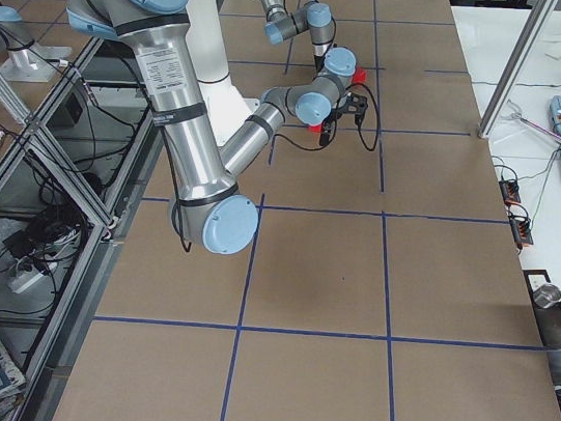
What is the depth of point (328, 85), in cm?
90.9
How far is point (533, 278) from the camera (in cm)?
114.4
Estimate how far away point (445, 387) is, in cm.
93.8
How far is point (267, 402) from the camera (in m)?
0.919
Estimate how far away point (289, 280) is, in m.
1.106
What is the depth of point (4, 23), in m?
1.546
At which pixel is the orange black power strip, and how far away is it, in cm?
(521, 226), 129.3 cm
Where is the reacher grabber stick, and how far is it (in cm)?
(540, 130), 161.0 cm
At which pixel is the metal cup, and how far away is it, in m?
(545, 296), 1.088 m
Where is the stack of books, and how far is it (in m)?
(8, 383), 1.550 m
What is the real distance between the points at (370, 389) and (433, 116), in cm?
106.7
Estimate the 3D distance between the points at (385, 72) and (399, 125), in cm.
35.8
